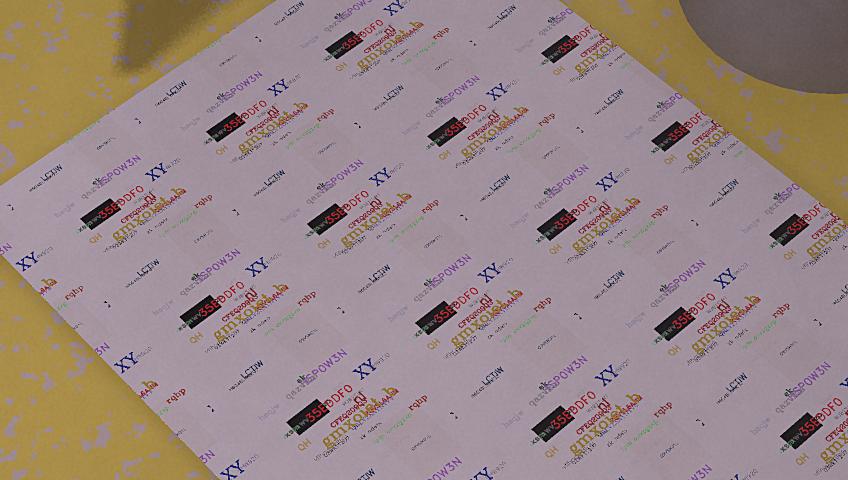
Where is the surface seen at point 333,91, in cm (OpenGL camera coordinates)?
(-3.1, 5.1, -72.3)

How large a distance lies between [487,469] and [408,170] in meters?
0.117

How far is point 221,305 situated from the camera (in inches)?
26.49

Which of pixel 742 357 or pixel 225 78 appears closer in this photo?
pixel 742 357

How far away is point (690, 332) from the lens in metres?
0.661

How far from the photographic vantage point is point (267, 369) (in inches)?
25.91

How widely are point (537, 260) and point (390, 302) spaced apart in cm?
5.0

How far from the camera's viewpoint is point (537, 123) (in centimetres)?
71.2

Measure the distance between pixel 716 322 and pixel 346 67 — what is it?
0.531 feet

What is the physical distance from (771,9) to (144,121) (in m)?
0.216

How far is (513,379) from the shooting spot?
65.3 centimetres

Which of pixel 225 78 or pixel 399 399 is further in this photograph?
pixel 225 78

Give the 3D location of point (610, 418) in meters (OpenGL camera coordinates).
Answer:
(0.057, -0.055, -0.644)

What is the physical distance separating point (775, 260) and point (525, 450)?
4.23 inches

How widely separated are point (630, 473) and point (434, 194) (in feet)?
0.400

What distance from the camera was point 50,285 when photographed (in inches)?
26.75

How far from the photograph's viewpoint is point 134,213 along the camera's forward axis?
0.695 meters

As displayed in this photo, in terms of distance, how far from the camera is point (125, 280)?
68.0cm

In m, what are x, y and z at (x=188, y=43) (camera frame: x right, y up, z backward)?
(-0.083, 0.070, -0.741)

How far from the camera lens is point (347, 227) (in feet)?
2.261
